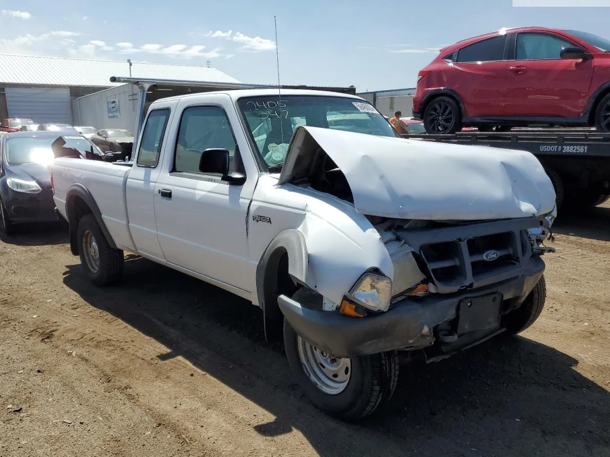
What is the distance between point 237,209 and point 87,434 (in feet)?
5.60

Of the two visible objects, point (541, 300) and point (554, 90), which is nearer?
point (541, 300)

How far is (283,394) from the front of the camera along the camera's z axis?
138 inches

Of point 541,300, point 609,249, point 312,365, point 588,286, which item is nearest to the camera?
point 312,365

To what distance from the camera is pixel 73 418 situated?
329cm

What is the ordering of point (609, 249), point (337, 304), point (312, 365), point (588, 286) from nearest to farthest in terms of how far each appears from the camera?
point (337, 304) < point (312, 365) < point (588, 286) < point (609, 249)

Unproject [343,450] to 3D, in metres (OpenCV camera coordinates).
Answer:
(0.22, 1.24, 2.92)

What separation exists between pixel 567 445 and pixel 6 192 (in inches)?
333

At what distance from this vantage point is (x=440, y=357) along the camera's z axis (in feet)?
10.1

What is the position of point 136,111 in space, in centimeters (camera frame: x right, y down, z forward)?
(-192, -134, 592)

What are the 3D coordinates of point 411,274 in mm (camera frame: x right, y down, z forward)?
(572, 249, 2806)

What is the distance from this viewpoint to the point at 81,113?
36422 mm

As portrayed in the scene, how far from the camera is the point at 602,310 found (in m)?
4.87

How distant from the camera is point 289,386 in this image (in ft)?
11.8

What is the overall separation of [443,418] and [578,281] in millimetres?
3337

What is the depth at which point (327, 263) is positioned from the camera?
2.76 meters

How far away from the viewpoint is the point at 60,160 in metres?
6.32

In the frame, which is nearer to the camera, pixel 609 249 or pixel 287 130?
pixel 287 130

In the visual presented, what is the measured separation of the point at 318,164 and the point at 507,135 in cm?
562

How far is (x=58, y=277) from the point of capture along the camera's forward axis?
6377mm

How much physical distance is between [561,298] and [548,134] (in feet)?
12.5

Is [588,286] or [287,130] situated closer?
[287,130]

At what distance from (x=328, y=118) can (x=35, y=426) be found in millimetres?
3045
